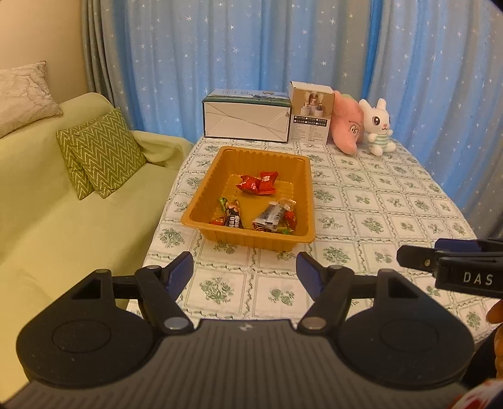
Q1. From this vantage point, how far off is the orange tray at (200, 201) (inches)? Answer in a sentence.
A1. From where the picture was taken, the orange tray at (200, 201) is about 16.4 inches away.

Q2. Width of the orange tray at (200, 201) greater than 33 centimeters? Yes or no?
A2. No

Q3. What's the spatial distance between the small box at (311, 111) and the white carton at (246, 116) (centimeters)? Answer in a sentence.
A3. The straight-line distance between the small box at (311, 111) and the white carton at (246, 116) is 20.2 centimeters.

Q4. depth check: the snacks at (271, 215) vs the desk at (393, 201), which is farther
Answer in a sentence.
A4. Between the desk at (393, 201) and the snacks at (271, 215), the one that lies farther from the camera is the desk.

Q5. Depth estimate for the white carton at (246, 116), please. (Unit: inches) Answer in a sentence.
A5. The camera is separated from the white carton at (246, 116) by 27.3 inches.

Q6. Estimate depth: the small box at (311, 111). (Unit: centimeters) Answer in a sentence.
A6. The camera sees the small box at (311, 111) at a depth of 67.9 centimeters.

